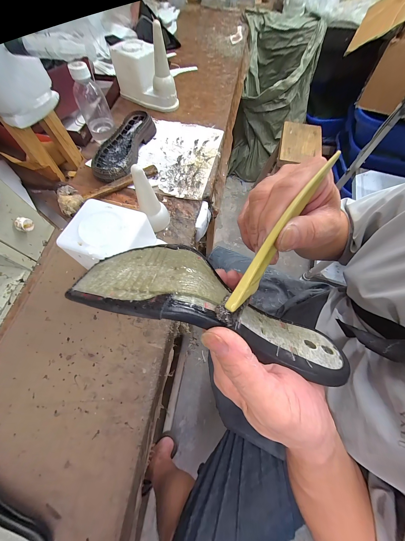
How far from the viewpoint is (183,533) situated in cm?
32.2

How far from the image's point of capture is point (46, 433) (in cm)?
27.9

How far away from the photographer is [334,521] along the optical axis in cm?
17.4

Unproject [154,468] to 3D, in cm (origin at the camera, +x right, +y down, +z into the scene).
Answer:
(-14.5, 60.0, 57.5)

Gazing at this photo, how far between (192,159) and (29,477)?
2.210 ft

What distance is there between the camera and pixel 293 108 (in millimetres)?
1109

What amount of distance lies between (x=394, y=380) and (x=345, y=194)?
1121mm

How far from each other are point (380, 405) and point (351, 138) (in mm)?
1354

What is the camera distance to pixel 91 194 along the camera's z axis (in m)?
0.446

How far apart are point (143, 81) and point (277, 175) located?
72.3 cm

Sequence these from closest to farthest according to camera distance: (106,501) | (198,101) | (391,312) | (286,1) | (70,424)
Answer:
(391,312), (106,501), (70,424), (198,101), (286,1)

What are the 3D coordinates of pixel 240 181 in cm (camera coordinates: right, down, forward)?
(28.5, -67.0, 142.8)

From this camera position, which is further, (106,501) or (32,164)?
(32,164)

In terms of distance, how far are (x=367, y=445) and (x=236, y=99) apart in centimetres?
100.6

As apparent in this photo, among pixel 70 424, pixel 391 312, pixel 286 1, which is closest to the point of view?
pixel 391 312

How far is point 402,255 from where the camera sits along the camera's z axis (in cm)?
21.4

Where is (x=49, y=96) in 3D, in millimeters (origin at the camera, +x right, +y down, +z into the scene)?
(-296, -337, 367)

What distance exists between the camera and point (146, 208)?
38.2cm

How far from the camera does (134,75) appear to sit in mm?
590

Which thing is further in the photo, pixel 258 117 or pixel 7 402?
pixel 258 117

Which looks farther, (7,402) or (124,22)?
(124,22)

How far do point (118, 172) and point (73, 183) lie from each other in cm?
12.5

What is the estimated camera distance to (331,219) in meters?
0.144
